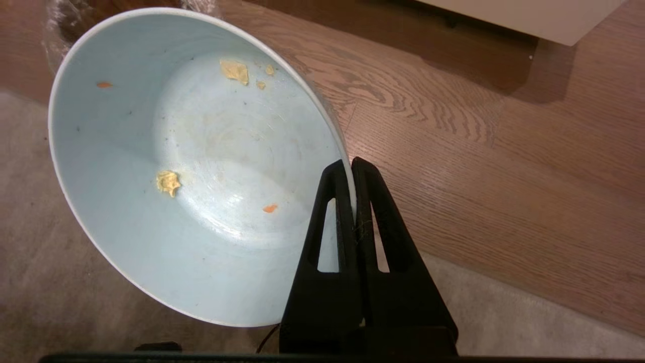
Input: Compute the norm of the vector from the surface at 274,23 to the surface at 446,61.
Output: Around 43 centimetres
Input: Distance of the surface at 40,202 relative to the surface at 31,191?
Output: Around 4 centimetres
Input: I want to know how far the surface at 24,304 is from the camera.
Output: Around 68 centimetres
Input: distance from camera to the surface at 274,23?
Output: Around 81 centimetres
Input: Which is nearer in depth, the surface at 581,26 or the surface at 446,61?
Output: The surface at 581,26
